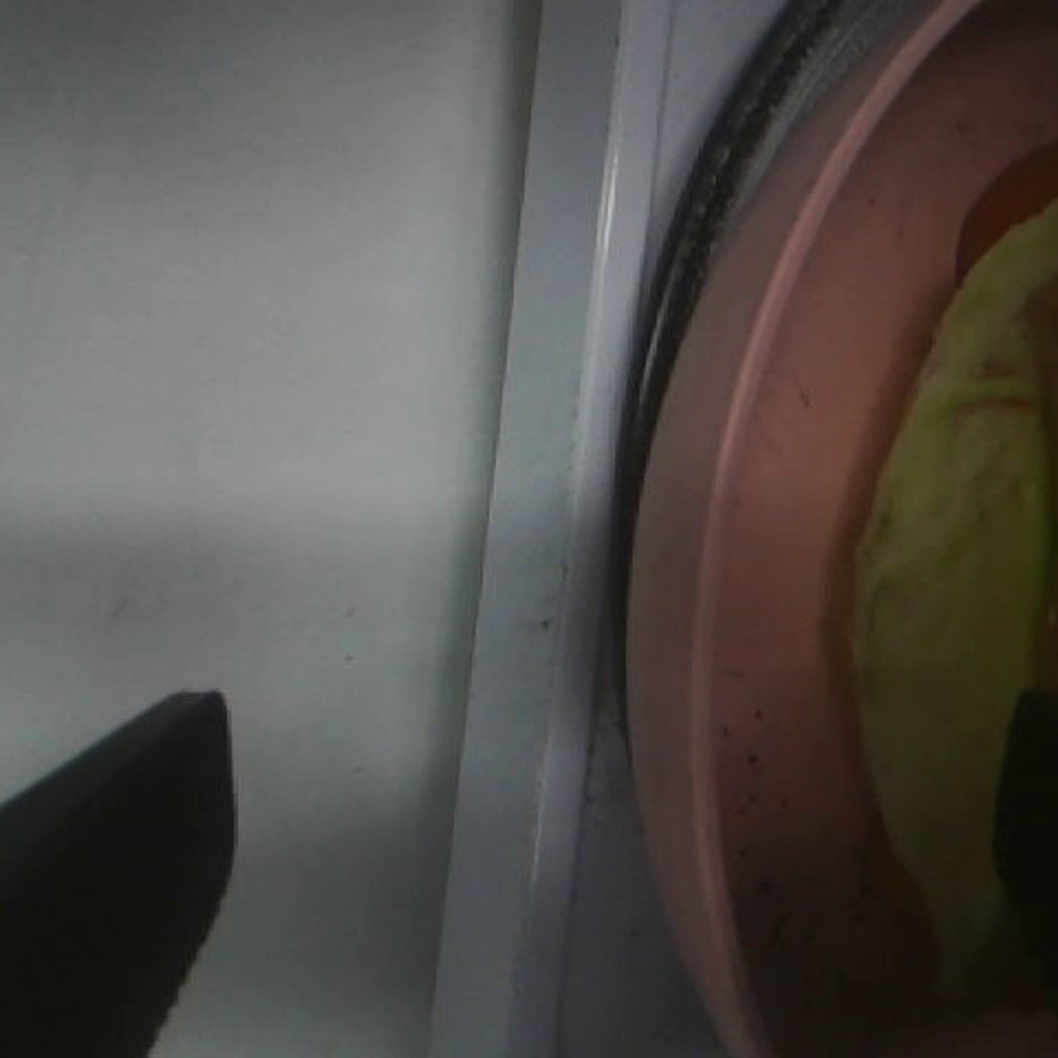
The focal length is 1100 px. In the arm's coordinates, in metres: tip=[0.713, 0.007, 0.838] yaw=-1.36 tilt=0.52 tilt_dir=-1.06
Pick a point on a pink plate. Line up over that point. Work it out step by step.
Pink plate: at (834, 270)
Where the gripper would land: (355, 555)
Gap right in the image ≈ 0.065 m
Gap up in the image ≈ 0.052 m
Image right, in the arm's axes = (cos(yaw), sin(yaw)) = (cos(-1.36), sin(-1.36)) = (0.209, -0.978)
Image up, in the arm's axes = (-sin(yaw), cos(yaw)) = (0.978, 0.209)
Move = gap right × image right + gap up × image up = 0.065 × (0.209, -0.978) + 0.052 × (0.978, 0.209) = (0.064, -0.053) m
New position = tip + move = (0.713, 0.007) + (0.064, -0.053) = (0.777, -0.046) m
Length of the move = √(0.064² + (-0.053)²) = 0.083 m
Lined up before the move (within 0.02 m)? 0.083 ≥ 0.02, so no
